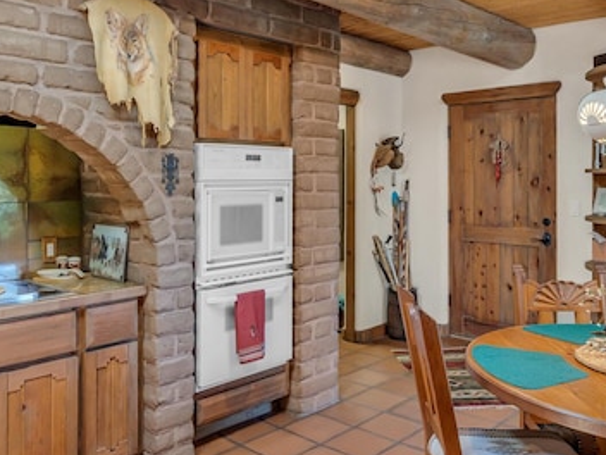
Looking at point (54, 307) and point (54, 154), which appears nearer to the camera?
point (54, 307)

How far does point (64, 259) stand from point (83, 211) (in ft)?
1.00

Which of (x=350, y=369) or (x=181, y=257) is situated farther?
(x=350, y=369)

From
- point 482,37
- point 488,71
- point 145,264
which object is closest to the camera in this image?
point 145,264

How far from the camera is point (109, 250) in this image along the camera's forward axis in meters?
2.93

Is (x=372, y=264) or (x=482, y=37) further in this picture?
(x=372, y=264)

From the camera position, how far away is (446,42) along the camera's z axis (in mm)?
3777

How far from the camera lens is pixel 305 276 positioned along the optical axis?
3.41 metres

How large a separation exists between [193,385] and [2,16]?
73.2 inches

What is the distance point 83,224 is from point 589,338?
255 centimetres

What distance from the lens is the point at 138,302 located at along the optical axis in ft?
9.04

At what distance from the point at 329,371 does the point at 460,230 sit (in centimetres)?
206

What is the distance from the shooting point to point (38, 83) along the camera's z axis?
88.5 inches

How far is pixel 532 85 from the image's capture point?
4497 mm

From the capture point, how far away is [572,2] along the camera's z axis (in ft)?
12.4

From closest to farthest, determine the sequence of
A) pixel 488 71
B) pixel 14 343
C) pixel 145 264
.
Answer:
pixel 14 343 < pixel 145 264 < pixel 488 71

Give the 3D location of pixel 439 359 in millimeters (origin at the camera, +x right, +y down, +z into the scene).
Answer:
(405, 387, 1716)

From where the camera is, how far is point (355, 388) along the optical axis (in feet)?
13.0

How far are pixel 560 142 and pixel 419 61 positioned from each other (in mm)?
1459

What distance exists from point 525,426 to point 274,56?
226 centimetres

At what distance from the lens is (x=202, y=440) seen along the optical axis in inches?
123

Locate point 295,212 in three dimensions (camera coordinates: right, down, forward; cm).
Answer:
(-5, -9, 339)

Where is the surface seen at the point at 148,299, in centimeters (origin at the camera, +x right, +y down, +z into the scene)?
(-73, 33, 273)
